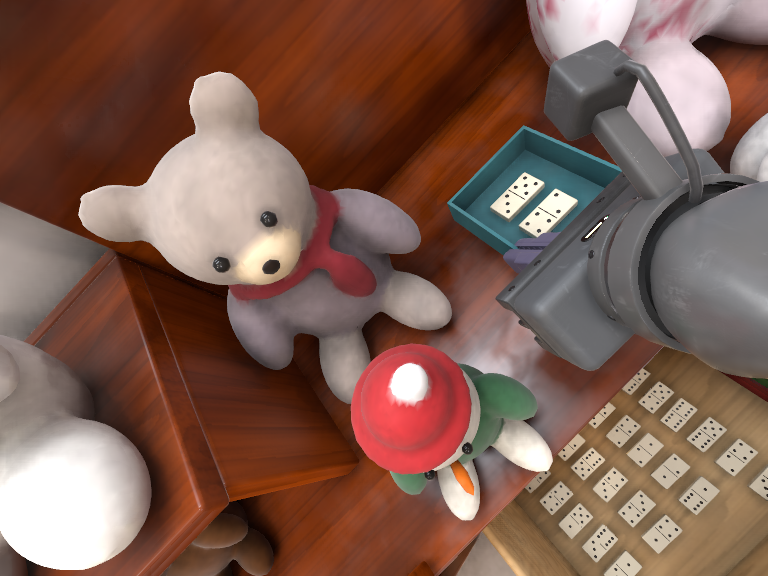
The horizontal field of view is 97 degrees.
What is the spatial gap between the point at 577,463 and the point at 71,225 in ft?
2.308

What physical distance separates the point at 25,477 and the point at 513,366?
0.326m

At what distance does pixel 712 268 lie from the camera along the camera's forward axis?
0.319 ft

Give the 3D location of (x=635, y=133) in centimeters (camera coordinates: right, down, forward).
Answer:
(9.7, -6.0, 13.0)

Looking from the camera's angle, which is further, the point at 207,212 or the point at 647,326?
the point at 207,212

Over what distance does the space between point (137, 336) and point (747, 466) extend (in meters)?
0.753

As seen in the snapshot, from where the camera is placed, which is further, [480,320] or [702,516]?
[702,516]

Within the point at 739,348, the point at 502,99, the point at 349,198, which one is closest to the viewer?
the point at 739,348

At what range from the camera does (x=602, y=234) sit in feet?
0.491

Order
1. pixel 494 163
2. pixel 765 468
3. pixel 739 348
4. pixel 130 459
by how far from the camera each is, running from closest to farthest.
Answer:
pixel 739 348
pixel 130 459
pixel 494 163
pixel 765 468

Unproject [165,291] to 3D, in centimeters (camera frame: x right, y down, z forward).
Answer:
(-20.2, 0.3, 31.2)

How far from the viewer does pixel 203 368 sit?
0.866 ft

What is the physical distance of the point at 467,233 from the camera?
381mm

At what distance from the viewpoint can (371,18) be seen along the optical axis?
1.023 ft

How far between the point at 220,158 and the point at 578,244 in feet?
0.671

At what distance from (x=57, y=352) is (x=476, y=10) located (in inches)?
20.84

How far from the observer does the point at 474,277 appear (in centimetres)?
35.9

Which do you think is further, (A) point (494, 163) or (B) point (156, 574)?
(A) point (494, 163)

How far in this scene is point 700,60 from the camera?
0.901 ft

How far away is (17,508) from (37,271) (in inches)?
10.03

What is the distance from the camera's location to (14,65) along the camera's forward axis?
202 mm

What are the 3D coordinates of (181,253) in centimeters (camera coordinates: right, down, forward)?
(-12.6, -2.1, 20.9)

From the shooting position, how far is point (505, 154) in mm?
328
